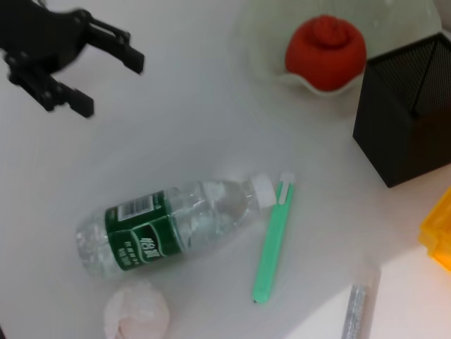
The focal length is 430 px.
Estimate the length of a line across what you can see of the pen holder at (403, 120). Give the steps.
Actual span ≈ 12.2 cm
Edges: (402, 48), (402, 182)
Apparent span = 182 - 48 = 134 px
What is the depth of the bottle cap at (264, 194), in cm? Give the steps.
Actual span ≈ 3.4 cm
Edges: (258, 174), (269, 206)
Apparent span = √((269 - 258)² + (206 - 174)²) = 34 px
Depth = focal length · actual span / apparent span = 430 · 3.4 / 34 = 43.0 cm
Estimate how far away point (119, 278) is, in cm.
40.1
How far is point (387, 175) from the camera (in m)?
0.402
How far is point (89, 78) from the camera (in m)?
0.556
